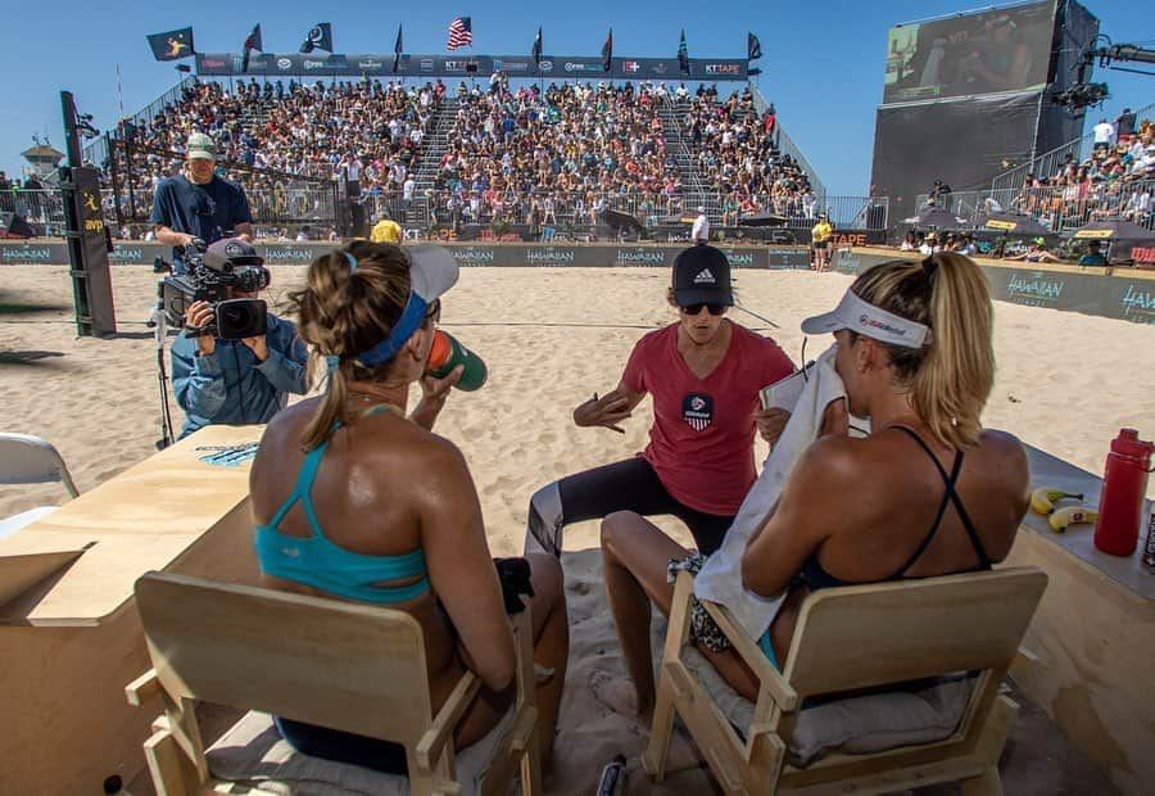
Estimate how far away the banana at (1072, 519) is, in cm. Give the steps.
Opposite edges: (1047, 524), (1096, 511)
True size ≈ 16.8 cm
Size in the image = √((1096 - 1047)² + (524 - 511)²) = 51 px
Focal length ≈ 700 px
Distance = focal length · true size / size in the image = 700 · 16.8 / 51 = 230.6 cm
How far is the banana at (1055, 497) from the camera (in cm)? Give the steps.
Opposite edges: (1030, 499), (1082, 499)
True size ≈ 18.5 cm
Size in the image = 1082 - 1030 = 52 px
Distance = focal length · true size / size in the image = 700 · 18.5 / 52 = 249.0 cm
